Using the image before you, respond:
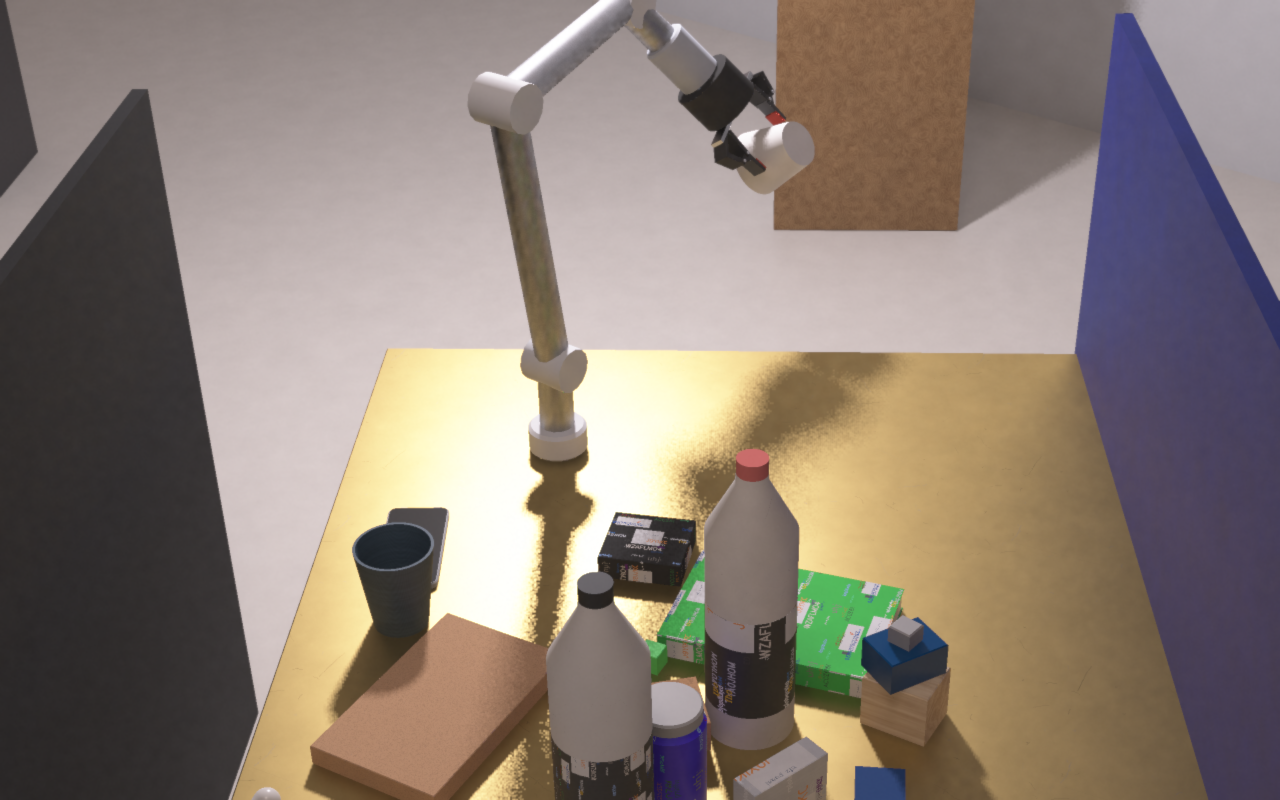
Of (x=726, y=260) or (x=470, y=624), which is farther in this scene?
(x=726, y=260)

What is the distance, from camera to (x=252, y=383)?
3.65 metres

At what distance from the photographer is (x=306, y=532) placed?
320.4cm

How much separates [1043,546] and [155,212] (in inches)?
46.19

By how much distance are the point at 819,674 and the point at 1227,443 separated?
461 millimetres

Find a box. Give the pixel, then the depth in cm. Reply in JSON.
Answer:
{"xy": [647, 548], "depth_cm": 198.0}

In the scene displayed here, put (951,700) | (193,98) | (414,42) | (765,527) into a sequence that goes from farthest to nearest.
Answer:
(414,42) > (193,98) > (951,700) > (765,527)

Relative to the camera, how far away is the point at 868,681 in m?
1.74

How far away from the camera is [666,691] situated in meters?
1.63

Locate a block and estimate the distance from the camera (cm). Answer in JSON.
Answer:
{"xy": [905, 633], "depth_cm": 171.0}

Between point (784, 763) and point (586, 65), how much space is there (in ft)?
12.13

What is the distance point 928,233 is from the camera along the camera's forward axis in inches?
163.20

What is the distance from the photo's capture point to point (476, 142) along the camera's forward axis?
4644 millimetres

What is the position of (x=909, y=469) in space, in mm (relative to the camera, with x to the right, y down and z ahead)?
(322, 83, 2149)

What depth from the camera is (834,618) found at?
1.87 meters

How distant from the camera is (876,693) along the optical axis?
174.3 centimetres

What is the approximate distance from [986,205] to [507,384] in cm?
221.1

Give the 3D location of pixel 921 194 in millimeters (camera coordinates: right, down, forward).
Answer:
(642, -468, 4105)

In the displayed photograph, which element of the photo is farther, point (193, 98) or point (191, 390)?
point (193, 98)
